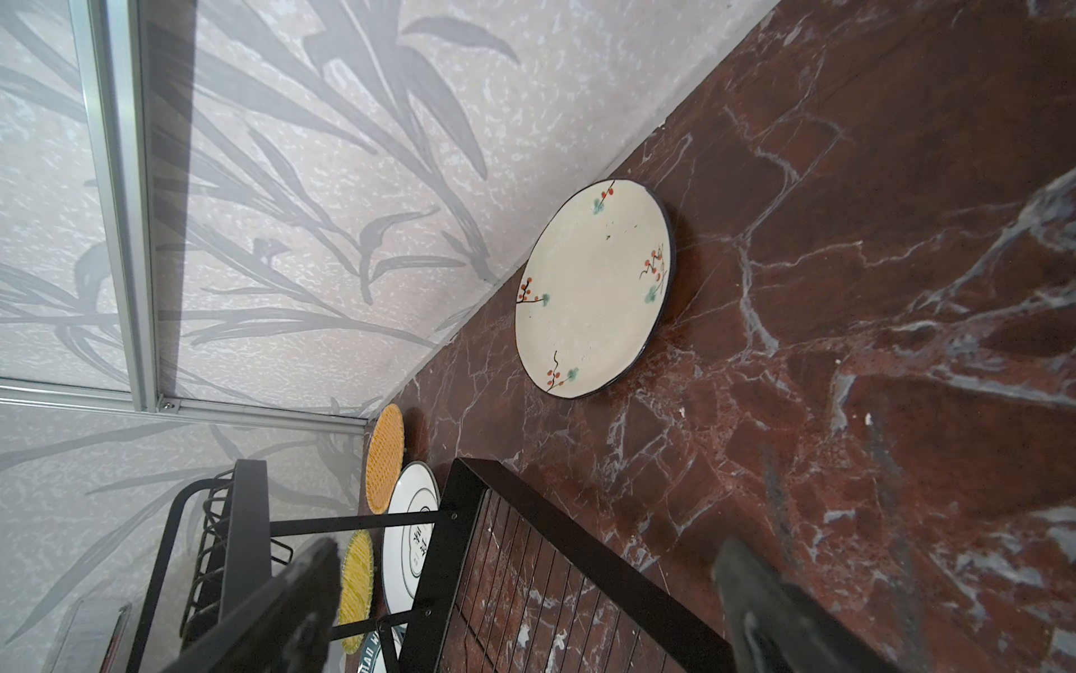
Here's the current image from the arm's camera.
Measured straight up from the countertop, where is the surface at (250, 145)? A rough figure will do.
30 cm.
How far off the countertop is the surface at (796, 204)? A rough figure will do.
0 cm.
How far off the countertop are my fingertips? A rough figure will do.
20 cm.
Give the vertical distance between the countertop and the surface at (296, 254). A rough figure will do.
23 cm.
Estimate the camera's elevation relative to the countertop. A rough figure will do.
26 cm.
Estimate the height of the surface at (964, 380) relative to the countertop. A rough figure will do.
0 cm.
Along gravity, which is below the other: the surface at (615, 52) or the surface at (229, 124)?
The surface at (615, 52).
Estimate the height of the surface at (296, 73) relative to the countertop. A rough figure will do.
28 cm.
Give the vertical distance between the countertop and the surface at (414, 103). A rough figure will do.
18 cm.
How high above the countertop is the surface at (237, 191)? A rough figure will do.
30 cm.
